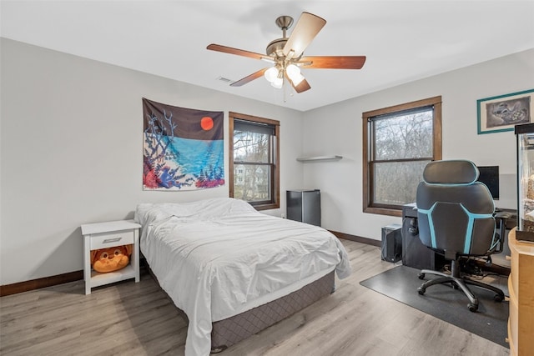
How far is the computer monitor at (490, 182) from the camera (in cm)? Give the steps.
Opposite edges: (493, 165), (494, 199)
Real size ≈ 37.6 cm
Size in pixels = √((494 − 493)² + (199 − 165)²) = 34 px
Focal length ≈ 240 px
Distance = focal length × real size ÷ size in pixels = 240 × 37.6 ÷ 34 = 265.4 cm
